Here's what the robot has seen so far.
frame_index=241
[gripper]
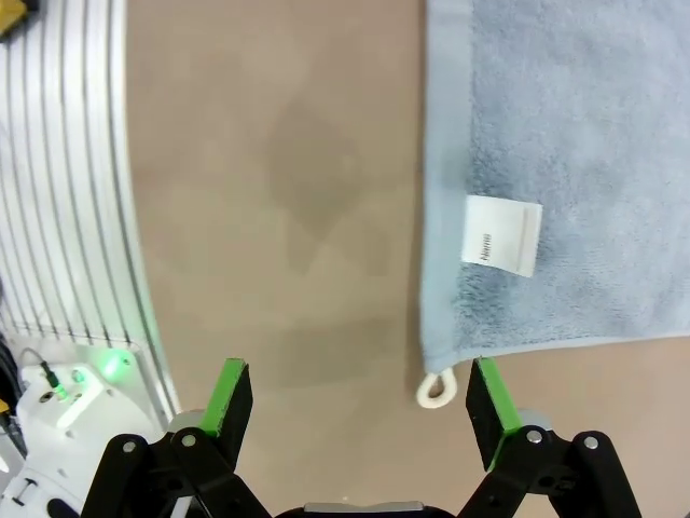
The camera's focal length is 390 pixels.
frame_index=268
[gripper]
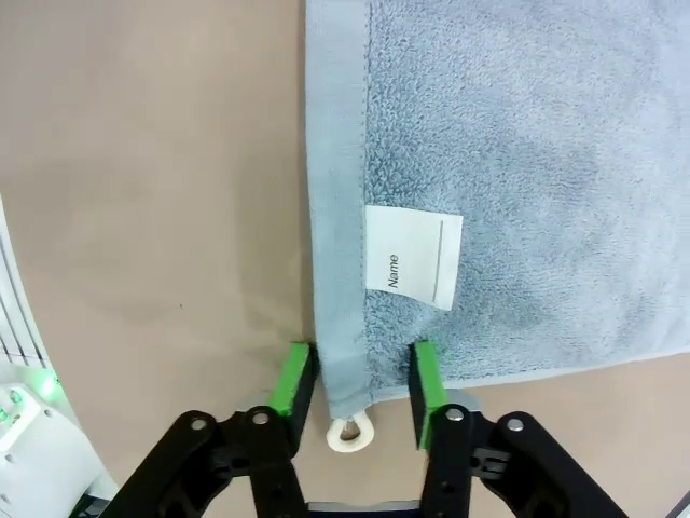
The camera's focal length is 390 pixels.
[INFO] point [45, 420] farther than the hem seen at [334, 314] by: 16.6 cm
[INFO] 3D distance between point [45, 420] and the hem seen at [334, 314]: 39.1 cm
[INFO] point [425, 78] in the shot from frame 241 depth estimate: 14.2 cm
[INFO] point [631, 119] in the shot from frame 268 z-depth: 11.7 cm
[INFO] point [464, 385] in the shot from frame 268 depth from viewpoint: 16.4 cm
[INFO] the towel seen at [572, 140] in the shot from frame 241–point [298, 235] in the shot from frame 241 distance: 13.0 cm
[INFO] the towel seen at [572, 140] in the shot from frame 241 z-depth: 14.6 cm
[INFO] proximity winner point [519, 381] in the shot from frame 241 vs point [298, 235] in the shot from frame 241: point [298, 235] in the shot from frame 241
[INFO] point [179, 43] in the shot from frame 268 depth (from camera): 10.3 cm
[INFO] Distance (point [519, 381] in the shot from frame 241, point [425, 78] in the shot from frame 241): 16.3 cm
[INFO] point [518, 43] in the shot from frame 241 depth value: 13.2 cm
